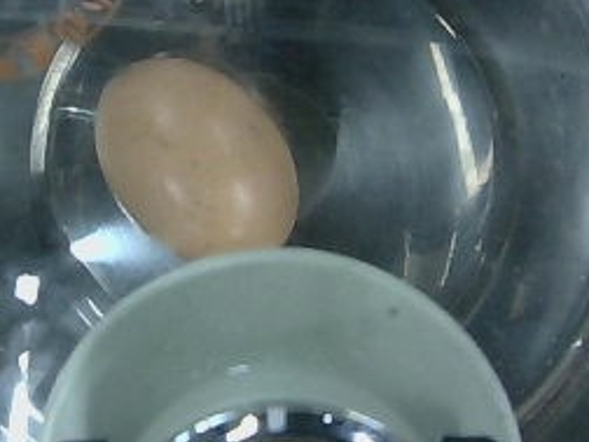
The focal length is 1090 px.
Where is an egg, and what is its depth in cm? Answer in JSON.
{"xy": [195, 155], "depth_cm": 26.7}
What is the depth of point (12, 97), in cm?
27.9
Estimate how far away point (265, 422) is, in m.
0.131
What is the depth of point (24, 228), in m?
0.292
